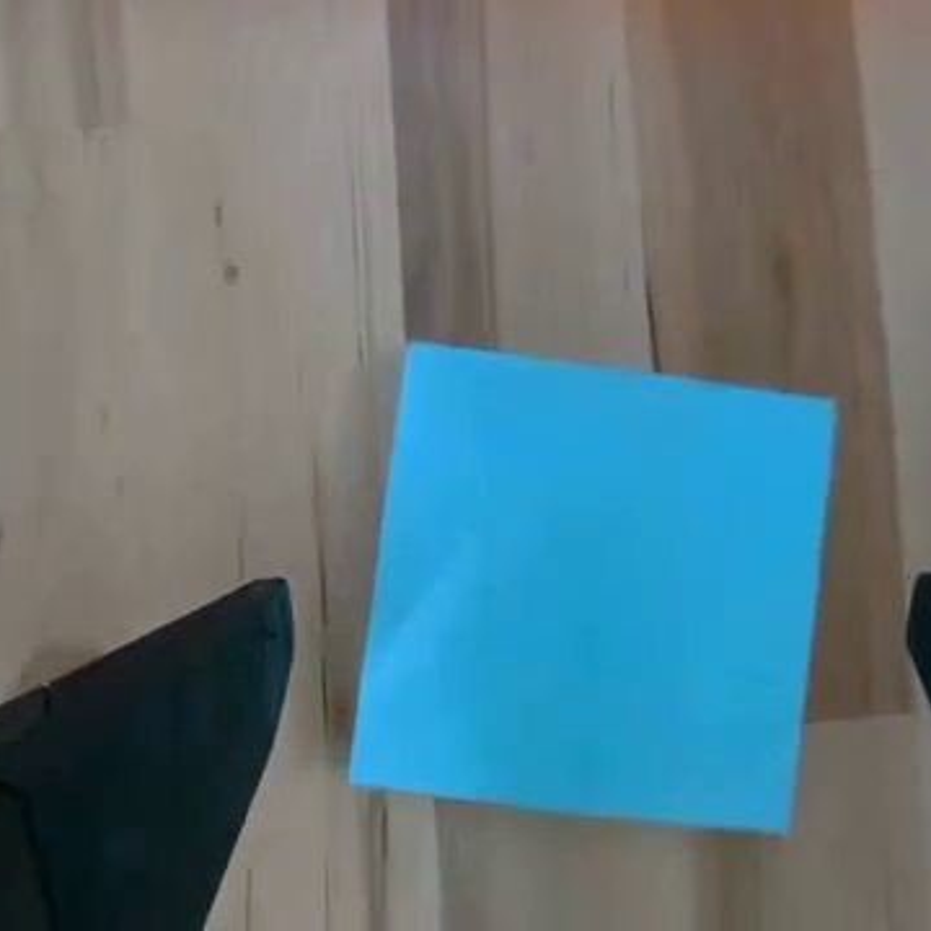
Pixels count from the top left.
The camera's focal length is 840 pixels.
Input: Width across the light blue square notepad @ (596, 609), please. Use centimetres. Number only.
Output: 7.5
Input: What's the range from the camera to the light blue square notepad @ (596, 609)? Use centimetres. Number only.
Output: 13.8
